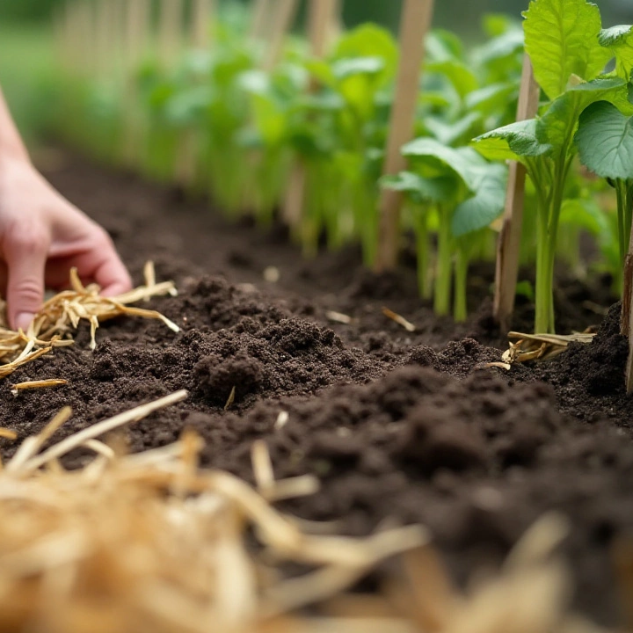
Q: What's the camera depth reading for the green stem seen at (x=549, y=252), in metres?
A: 0.781 m
Q: depth of the small straw piece seen at (x=103, y=429)
Use metres.
A: 0.614 m
Q: I want the one farther from the camera, point (x=13, y=542) or the wooden stake seen at (x=514, y=211).
A: the wooden stake seen at (x=514, y=211)
Q: Say the depth of point (x=585, y=387). Use metres.
A: 0.687 m
